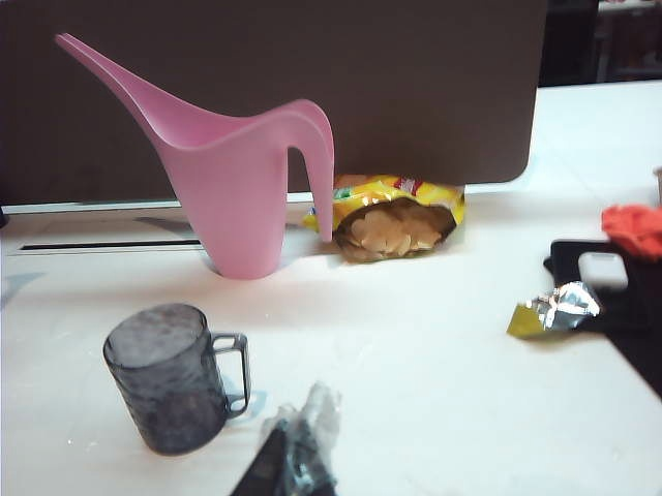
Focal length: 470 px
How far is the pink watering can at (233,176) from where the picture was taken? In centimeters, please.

Relative to the camera, the pink watering can at (233,176) sits at a depth of 51.1 cm.

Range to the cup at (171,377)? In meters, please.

The range from the camera to the cup at (171,377) is 0.338 m.

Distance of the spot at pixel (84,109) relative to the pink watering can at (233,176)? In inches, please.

Measured in 3D, the distance from the pink watering can at (233,176) to the spot at pixel (84,109) is 15.9 in.

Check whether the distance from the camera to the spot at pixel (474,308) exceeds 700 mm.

no

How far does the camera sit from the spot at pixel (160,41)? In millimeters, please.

Relative to the camera, the spot at pixel (160,41) sits at a depth of 683 mm.

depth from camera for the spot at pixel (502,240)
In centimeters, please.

The spot at pixel (502,240) appears at a camera distance of 63.6 cm.

